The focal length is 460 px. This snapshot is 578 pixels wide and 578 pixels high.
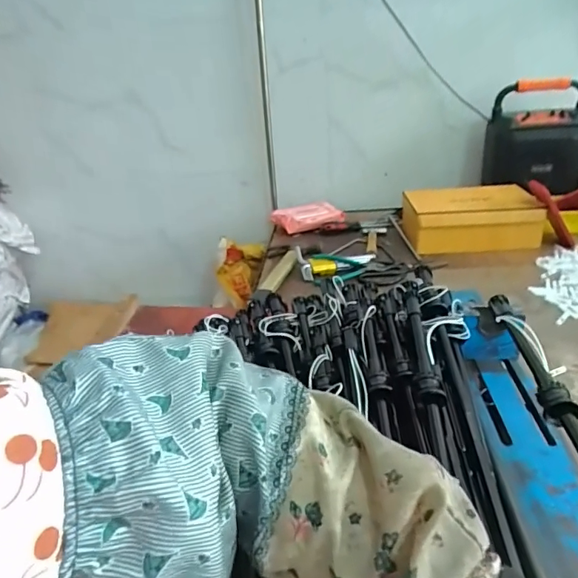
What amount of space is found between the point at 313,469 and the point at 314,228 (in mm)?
1012

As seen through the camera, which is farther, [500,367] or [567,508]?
[500,367]

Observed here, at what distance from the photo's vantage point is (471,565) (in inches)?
7.99

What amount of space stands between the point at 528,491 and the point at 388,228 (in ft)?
2.830

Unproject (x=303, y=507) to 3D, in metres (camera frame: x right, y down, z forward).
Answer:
(0.007, 0.101, 0.219)

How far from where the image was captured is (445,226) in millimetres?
1014

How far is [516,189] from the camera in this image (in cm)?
100.0

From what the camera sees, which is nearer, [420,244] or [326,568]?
[326,568]

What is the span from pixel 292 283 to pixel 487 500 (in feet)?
2.185

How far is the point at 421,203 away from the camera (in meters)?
1.027

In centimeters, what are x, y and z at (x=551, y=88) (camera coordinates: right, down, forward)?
(63.7, -48.7, 108.3)

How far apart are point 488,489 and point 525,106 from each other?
1059 millimetres

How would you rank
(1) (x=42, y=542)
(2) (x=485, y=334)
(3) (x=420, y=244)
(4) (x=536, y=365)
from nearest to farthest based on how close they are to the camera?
1. (1) (x=42, y=542)
2. (4) (x=536, y=365)
3. (2) (x=485, y=334)
4. (3) (x=420, y=244)

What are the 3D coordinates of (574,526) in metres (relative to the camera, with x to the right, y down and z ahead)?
(0.217, 0.180, 0.349)

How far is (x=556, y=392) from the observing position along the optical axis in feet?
1.248

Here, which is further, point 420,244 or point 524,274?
point 420,244

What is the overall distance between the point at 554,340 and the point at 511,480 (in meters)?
0.397

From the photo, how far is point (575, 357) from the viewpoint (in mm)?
668

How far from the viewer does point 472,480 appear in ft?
1.296

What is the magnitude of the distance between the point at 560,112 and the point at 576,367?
2.606ft

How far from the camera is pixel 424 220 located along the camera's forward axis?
1.025 m

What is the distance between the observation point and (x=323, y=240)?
115.9 cm

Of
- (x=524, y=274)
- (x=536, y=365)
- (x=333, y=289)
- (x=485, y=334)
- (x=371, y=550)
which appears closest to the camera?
(x=371, y=550)
